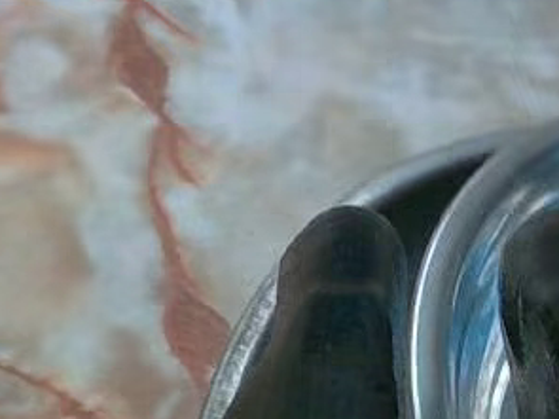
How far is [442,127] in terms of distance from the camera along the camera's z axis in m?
0.230

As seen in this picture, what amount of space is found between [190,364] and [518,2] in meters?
0.183

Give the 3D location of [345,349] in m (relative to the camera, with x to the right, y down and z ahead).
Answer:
(0.006, 0.013, 0.069)

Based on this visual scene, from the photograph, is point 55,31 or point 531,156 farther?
point 55,31

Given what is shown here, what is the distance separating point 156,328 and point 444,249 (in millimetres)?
80

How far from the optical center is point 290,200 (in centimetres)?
20.8

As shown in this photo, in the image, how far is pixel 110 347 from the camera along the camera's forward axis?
0.585 ft

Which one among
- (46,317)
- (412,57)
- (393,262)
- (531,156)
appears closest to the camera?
(393,262)

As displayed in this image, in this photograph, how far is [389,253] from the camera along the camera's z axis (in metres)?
0.091

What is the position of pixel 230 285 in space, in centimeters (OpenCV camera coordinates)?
(-1.1, 1.9, 19.0)

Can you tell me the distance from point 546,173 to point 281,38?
125mm

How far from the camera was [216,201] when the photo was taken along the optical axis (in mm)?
206

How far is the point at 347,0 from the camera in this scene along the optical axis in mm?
265

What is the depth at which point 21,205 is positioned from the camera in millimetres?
201

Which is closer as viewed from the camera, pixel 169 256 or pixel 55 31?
pixel 169 256

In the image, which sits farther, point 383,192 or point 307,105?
point 307,105

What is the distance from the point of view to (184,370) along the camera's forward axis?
17.6 cm

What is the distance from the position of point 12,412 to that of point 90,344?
21 millimetres

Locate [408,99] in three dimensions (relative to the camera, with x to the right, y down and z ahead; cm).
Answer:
(4.0, -3.4, 23.6)

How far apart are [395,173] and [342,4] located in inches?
3.21

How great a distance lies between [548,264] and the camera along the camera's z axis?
82mm

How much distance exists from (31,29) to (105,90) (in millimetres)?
33

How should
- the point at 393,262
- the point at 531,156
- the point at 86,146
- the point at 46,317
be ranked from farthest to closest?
the point at 86,146
the point at 46,317
the point at 531,156
the point at 393,262
